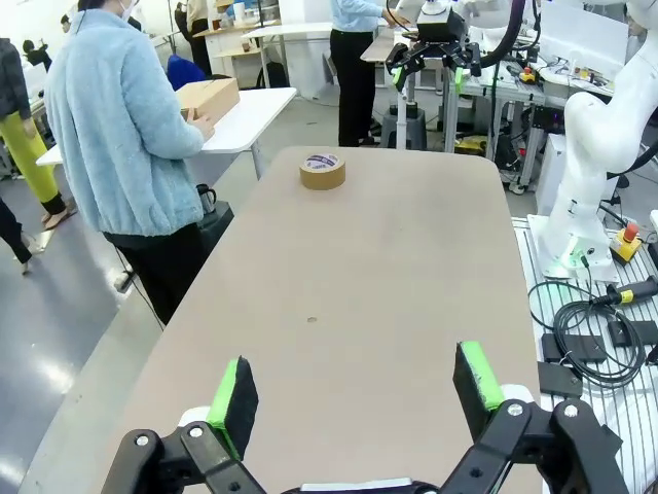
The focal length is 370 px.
**Question:** How far apart are the surface at 548,211 and the surface at 68,348 in real space, point to point? Answer in a sentence.
**Answer:** My estimate is 291 centimetres.

**Question:** please estimate depth for the surface at 548,211
Tell me briefly.
**Answer:** Roughly 205 centimetres from the viewpoint.

**Question:** Range to the surface at 71,248? Answer in a sentence.
**Answer:** I'd say 222 centimetres.

